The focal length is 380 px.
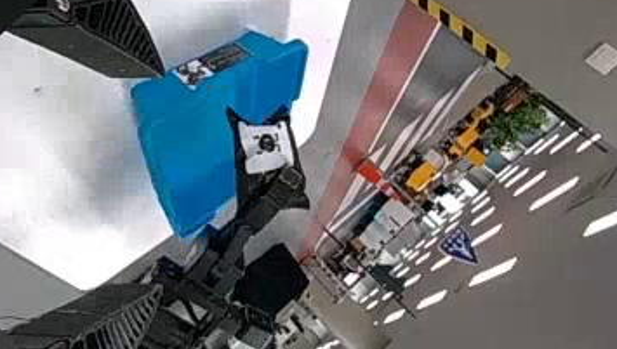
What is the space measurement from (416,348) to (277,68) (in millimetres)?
6216

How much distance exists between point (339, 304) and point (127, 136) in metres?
7.638

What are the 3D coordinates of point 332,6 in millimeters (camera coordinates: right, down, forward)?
(37, -263, 590)

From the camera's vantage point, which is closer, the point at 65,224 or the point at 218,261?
the point at 218,261

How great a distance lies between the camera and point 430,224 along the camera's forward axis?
939.4 centimetres

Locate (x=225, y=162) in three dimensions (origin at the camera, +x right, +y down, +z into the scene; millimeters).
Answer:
(-157, -23, 702)

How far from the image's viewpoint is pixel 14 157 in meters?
0.371

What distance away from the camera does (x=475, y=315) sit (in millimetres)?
5138

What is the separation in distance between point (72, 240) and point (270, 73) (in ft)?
1.241

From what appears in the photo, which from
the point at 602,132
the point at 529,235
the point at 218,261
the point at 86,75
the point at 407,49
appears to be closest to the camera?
the point at 86,75

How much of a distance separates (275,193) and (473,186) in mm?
10390

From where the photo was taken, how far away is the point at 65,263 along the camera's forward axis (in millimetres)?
562

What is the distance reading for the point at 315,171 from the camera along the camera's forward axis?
418.2cm

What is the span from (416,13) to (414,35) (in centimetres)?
35.8

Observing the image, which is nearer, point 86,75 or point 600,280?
point 86,75

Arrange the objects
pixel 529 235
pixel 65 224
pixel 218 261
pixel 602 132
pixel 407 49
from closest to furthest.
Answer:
pixel 218 261, pixel 65 224, pixel 602 132, pixel 407 49, pixel 529 235

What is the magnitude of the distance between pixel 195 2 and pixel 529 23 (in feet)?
7.470

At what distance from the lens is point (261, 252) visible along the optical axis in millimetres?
5016

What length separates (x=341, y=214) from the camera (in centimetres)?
704.7

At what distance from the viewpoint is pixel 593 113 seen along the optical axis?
83.71 inches

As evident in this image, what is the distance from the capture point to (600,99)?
6.788 feet

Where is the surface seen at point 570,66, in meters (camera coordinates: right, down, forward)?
(1.427, -0.587, 2.082)

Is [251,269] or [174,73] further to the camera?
[251,269]
